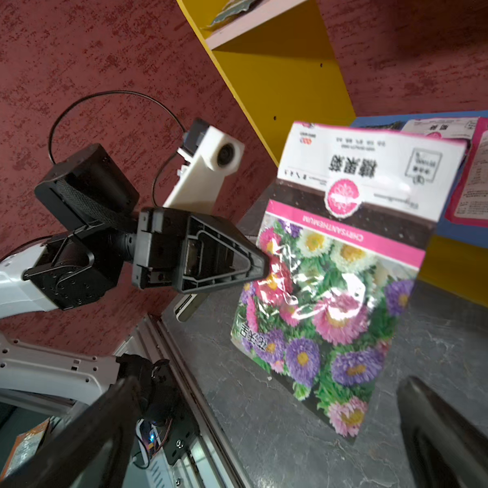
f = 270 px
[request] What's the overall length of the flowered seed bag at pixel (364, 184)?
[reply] End to end, the flowered seed bag at pixel (364, 184) spans about 17 cm.
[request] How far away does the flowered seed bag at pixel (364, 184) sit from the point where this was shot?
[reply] The flowered seed bag at pixel (364, 184) sits 17 cm from the camera.
